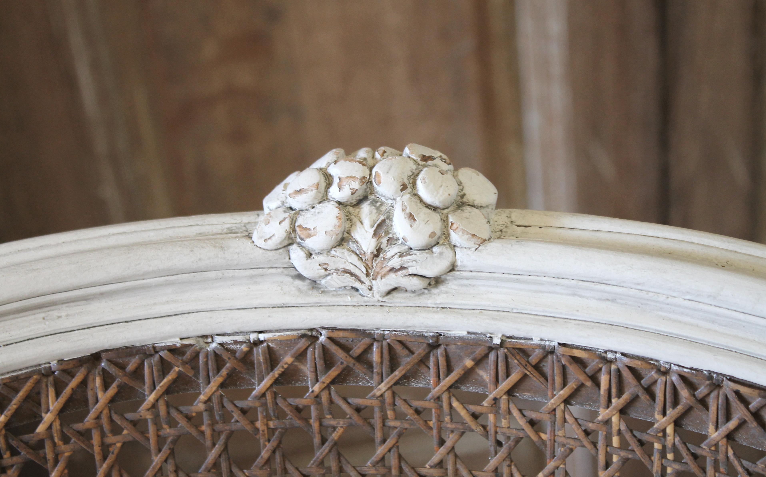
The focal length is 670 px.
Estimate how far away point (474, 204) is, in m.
0.18
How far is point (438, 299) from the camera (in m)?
0.18
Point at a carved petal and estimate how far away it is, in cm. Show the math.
Pixel: (425, 261)
Opposite edges: (387, 265), (454, 258)
Span in pixels = √((454 - 387)² + (265 - 258)²) = 67 px
Actual span ≈ 1.8 cm
Depth = focal length · actual span / span in pixels = 670 · 1.8 / 67 = 18.0 cm
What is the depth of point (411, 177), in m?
0.18
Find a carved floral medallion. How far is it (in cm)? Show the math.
Pixel: (377, 217)
Opposite edges: (255, 229), (494, 208)
Span in pixels = √((494 - 255)² + (229 - 208)²) = 240 px
Actual span ≈ 6.4 cm
Depth = focal length · actual span / span in pixels = 670 · 6.4 / 240 = 17.9 cm
